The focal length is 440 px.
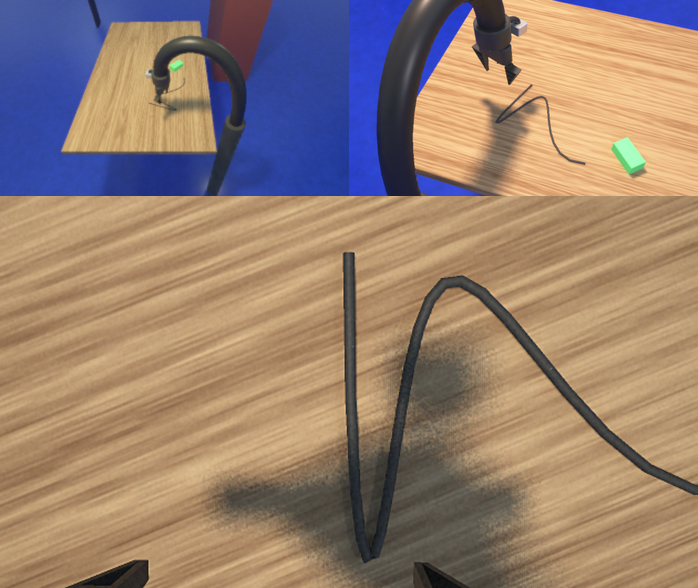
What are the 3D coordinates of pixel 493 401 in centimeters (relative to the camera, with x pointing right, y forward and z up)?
(6.9, 20.8, -0.4)

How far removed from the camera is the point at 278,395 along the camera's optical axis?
0.201 m

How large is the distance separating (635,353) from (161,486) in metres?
0.234

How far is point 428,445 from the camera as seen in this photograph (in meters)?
0.208

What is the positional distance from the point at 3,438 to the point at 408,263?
198mm

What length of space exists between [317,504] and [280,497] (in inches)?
0.70

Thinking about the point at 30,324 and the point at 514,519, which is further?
the point at 514,519

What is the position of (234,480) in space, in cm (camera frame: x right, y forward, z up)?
(-5.4, 20.4, -4.1)

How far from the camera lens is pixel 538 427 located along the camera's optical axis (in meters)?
0.210

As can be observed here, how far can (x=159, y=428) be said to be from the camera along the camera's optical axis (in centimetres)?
19.9

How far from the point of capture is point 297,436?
20.4 centimetres

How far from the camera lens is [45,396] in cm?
19.5

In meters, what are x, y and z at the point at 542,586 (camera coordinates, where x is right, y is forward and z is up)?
(0.098, 0.220, -0.098)

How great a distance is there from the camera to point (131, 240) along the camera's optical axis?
0.190 m

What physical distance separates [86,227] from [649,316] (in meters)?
0.260

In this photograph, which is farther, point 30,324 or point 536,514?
point 536,514

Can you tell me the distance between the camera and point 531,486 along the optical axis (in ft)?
0.701

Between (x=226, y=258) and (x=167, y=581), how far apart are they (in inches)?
6.02

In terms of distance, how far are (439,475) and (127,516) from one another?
148 millimetres

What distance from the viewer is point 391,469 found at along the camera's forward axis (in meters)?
0.203
